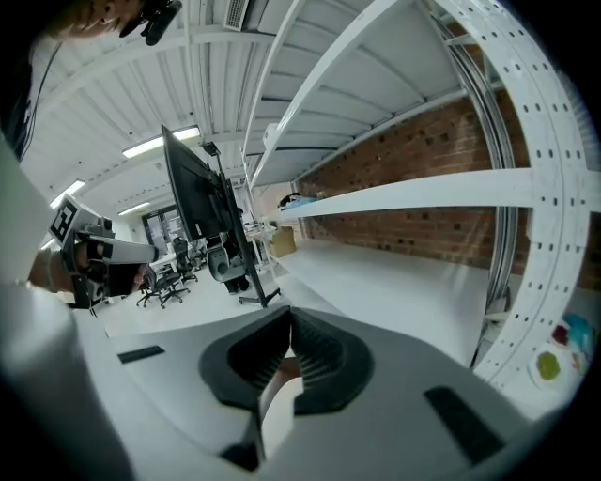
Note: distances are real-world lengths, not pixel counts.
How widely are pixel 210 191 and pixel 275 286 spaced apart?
1578 mm

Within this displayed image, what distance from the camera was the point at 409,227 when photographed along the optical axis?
0.768 meters

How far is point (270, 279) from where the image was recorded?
2363mm

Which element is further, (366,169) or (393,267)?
(366,169)

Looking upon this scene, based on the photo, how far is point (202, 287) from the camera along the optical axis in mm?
2617

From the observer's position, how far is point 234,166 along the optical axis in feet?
13.015

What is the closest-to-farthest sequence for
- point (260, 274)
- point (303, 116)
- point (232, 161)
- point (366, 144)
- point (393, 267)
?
point (303, 116) → point (393, 267) → point (366, 144) → point (260, 274) → point (232, 161)

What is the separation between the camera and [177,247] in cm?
261.7

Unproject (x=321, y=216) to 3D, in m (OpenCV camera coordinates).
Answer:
(0.335, -0.284, 1.649)

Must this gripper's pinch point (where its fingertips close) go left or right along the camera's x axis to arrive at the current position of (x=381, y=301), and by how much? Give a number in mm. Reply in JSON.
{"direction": "right", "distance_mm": 366}

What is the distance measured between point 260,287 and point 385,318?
1194mm

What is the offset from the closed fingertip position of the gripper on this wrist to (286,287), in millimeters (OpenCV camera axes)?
(-71, 510, 1557)

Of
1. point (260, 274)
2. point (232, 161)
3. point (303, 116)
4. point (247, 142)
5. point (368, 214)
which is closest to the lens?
point (303, 116)

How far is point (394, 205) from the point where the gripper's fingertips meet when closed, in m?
0.288

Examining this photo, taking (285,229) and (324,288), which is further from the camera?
(285,229)

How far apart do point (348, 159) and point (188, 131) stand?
2050 millimetres

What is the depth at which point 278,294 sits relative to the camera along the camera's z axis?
6.052 feet

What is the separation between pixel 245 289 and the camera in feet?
7.063

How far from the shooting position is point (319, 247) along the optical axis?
1.441 meters

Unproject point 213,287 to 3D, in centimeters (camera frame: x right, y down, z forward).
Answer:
(-155.5, 92.8, 248.7)

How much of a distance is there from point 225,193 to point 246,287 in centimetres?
156.9

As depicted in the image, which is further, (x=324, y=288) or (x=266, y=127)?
(x=266, y=127)

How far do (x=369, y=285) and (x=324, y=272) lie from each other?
0.991 feet

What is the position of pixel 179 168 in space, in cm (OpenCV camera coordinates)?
(-62.1, -39.4, 60.4)

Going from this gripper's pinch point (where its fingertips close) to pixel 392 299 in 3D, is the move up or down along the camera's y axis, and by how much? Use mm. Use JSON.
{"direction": "down", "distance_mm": 185}

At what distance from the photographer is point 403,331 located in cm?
33.3

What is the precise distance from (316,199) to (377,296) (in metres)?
0.857
